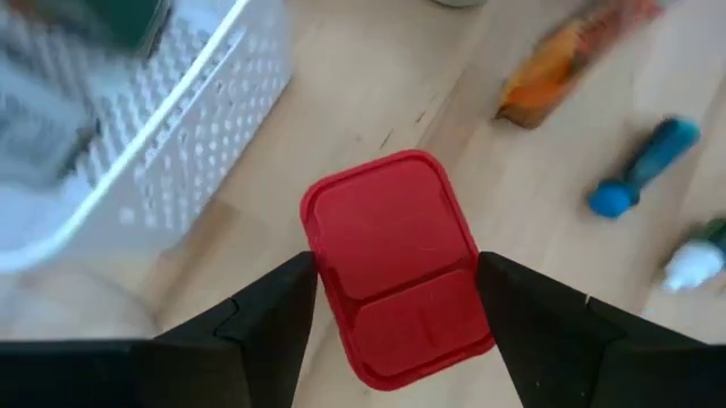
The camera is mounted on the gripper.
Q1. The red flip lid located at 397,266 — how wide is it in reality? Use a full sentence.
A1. The true width of the red flip lid located at 397,266 is 4.7 centimeters.

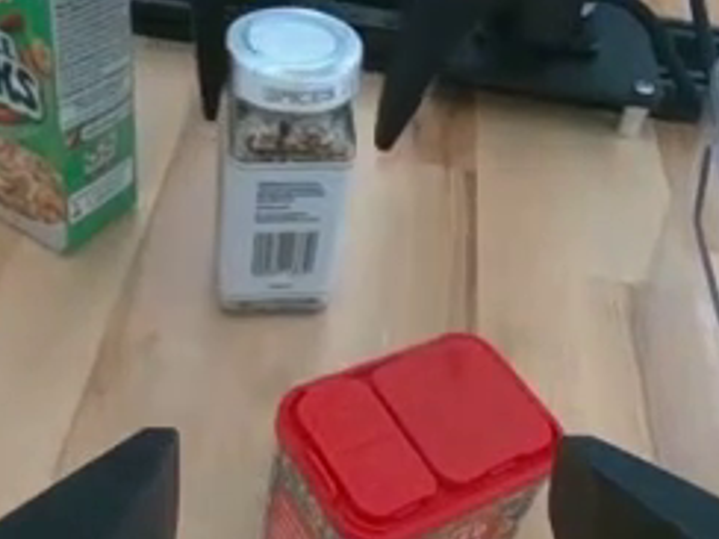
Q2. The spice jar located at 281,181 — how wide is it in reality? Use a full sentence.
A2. The true width of the spice jar located at 281,181 is 4.5 centimeters.

